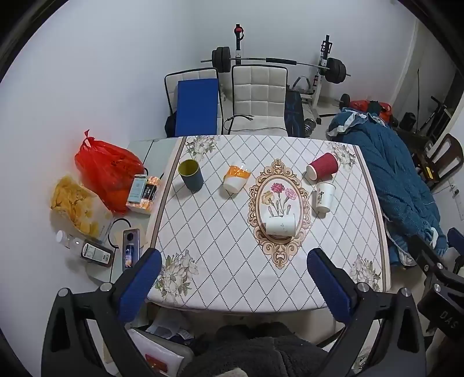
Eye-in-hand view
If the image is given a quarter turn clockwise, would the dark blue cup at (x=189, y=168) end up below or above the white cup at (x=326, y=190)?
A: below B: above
B
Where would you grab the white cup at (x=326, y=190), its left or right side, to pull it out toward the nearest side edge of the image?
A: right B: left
A
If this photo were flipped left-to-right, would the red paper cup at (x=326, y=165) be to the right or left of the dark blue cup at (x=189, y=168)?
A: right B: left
B
